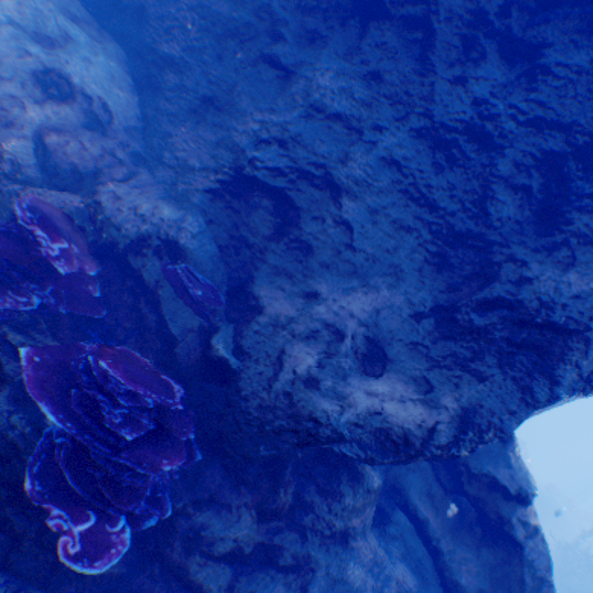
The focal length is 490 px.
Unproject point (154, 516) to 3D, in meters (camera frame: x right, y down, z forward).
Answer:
(-1.53, 2.40, 5.24)

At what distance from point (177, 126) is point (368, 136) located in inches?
122

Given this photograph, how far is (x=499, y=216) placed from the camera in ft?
19.9

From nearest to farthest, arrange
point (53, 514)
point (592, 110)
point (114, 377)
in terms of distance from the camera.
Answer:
point (53, 514)
point (114, 377)
point (592, 110)

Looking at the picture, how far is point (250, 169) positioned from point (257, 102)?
44.3 inches

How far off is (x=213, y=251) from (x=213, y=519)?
3.55 metres

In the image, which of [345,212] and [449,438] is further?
[345,212]

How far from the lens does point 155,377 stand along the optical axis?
5.17 metres

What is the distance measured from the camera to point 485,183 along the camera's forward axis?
6.23 m

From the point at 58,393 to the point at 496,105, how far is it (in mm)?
5989

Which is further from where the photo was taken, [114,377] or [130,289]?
[130,289]

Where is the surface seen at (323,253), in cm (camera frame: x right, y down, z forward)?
(38, -54, 661)

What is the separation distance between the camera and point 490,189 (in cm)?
619

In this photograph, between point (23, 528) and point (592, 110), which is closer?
point (23, 528)

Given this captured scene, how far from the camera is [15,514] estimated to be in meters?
5.03

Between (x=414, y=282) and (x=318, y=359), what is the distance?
173 centimetres

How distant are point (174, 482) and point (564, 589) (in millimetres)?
26005

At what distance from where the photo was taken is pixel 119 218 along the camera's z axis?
6.98m

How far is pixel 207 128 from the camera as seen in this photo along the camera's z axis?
7.77 metres

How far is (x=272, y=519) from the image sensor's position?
19.8 ft

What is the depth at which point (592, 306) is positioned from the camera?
5.11 metres

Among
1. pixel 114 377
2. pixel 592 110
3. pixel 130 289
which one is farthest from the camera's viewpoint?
pixel 130 289

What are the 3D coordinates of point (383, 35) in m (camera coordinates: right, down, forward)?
(1.17, -3.28, 6.73)
